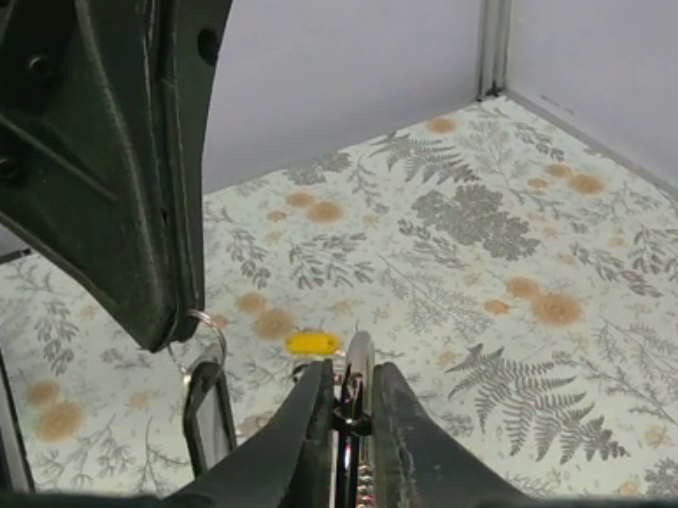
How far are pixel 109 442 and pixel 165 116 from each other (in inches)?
17.30

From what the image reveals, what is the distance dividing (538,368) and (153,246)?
478mm

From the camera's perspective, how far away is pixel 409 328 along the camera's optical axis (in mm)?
625

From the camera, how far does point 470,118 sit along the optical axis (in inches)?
36.27

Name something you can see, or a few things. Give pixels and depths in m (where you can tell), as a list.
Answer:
- small split ring (204, 326)
- black tag (207, 421): 0.164 m
- yellow-tagged key (312, 342): 0.614 m

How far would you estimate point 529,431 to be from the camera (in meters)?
0.53

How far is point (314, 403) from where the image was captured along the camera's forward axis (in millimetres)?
116

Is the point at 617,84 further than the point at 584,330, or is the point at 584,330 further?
the point at 617,84

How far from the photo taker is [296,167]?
0.85 metres

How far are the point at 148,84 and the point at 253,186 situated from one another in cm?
65.7

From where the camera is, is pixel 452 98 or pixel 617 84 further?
pixel 452 98

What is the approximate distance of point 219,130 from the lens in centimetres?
86.3

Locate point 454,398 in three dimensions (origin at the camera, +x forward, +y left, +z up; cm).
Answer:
(55.7, -9.5, -11.9)

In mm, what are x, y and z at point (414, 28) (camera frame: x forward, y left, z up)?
(920, -100, 297)

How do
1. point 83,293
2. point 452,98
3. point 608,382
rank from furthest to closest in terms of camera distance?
1. point 452,98
2. point 83,293
3. point 608,382

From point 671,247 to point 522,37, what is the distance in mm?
396

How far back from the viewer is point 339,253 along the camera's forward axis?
71.6 cm

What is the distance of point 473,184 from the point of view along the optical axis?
800 millimetres
